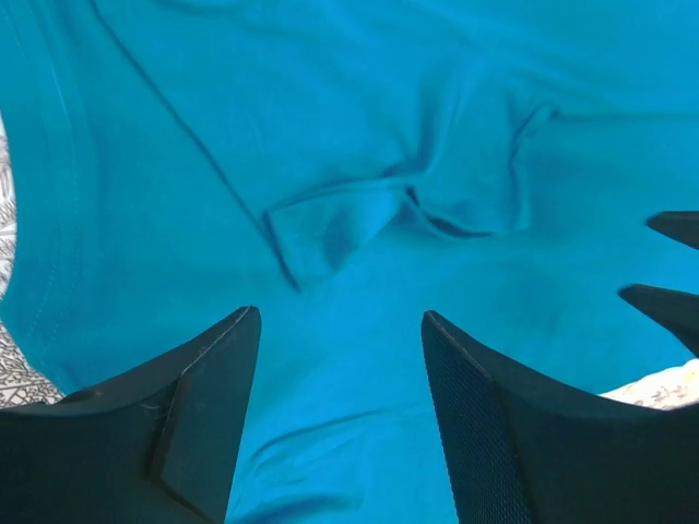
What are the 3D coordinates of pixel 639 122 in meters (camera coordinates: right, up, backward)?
(0.199, 0.096, -0.282)

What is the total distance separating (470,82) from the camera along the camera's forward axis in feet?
0.717

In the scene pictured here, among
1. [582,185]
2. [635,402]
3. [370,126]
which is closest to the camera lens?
[370,126]

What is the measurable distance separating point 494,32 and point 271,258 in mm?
162

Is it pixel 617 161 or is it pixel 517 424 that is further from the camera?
pixel 617 161

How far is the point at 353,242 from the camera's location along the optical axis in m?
0.195

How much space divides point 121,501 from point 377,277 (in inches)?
6.92

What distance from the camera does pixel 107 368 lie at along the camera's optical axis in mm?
183

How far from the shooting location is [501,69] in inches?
8.87

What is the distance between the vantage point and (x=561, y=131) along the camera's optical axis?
10.03 inches

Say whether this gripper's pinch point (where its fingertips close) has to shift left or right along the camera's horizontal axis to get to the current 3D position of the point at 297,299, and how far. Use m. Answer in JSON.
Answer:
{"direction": "left", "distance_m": 0.020}

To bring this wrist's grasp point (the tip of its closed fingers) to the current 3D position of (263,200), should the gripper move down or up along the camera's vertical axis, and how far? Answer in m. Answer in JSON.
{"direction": "up", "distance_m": 0.047}

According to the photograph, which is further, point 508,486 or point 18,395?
point 18,395

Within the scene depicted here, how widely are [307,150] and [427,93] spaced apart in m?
0.068

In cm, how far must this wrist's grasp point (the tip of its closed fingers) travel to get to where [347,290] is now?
7.4

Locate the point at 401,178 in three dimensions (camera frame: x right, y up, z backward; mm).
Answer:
(28, 41, -202)

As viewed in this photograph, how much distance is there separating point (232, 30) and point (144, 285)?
110 millimetres

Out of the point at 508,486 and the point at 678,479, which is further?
the point at 508,486

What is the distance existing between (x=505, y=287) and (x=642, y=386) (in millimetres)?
218

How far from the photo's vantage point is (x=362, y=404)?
0.808 feet

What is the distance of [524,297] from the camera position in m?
0.280

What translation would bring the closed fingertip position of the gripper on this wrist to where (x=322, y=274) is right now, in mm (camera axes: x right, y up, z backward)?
(-8, 14, -64)

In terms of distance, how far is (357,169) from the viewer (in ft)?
0.676

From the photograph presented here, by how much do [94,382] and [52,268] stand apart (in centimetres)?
5.3

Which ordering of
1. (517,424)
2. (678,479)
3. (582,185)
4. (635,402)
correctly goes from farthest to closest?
(635,402) > (582,185) > (517,424) > (678,479)

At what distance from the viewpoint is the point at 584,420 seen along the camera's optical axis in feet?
0.156

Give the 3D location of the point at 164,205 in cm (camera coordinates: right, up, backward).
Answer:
(-7.3, 2.5, -17.6)
